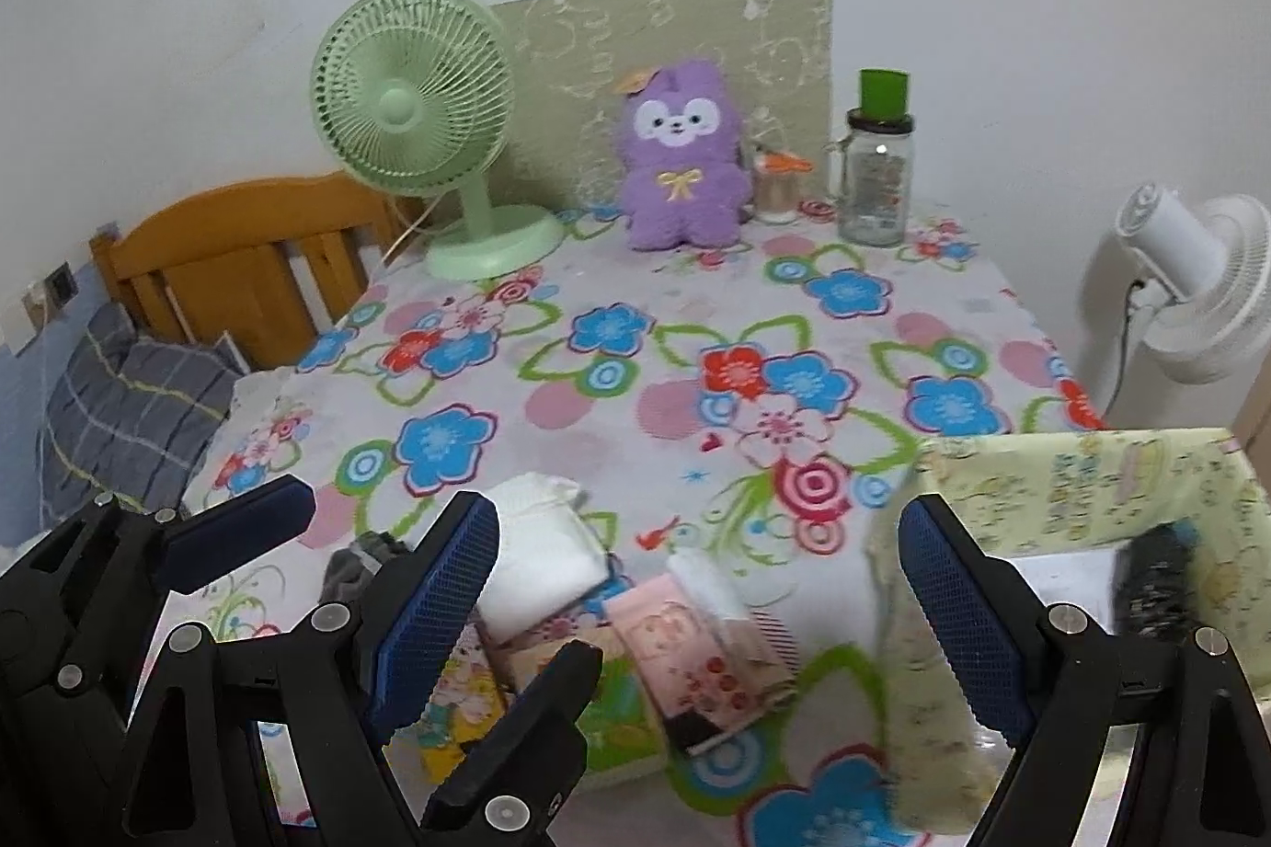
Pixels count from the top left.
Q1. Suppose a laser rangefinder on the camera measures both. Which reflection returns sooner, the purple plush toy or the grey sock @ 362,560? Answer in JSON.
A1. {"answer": "the grey sock"}

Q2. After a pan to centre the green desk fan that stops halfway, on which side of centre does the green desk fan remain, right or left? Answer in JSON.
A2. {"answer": "left"}

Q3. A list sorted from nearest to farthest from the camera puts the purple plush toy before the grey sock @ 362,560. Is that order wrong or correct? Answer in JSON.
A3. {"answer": "wrong"}

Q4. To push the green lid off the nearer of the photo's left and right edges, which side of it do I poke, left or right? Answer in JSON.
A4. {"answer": "left"}

